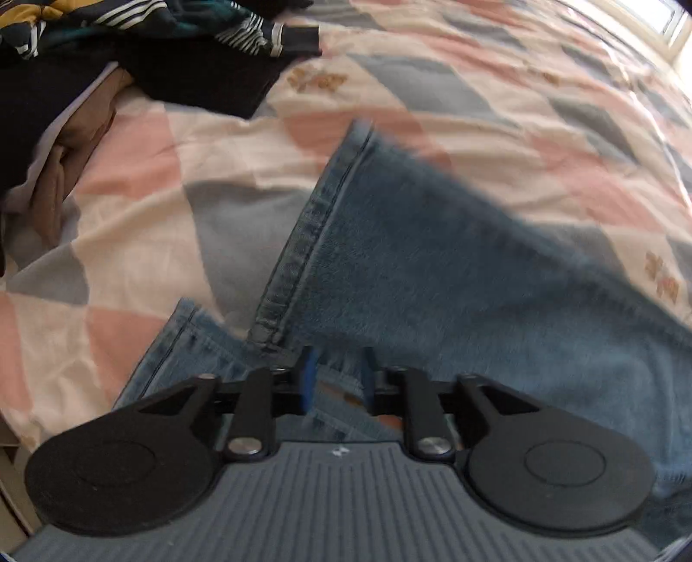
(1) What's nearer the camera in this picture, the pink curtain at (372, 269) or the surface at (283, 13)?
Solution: Not in view.
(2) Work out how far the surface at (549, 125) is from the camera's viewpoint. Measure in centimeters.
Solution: 29.8
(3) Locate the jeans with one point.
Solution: (433, 260)
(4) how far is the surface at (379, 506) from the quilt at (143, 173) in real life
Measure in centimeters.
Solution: 28.9
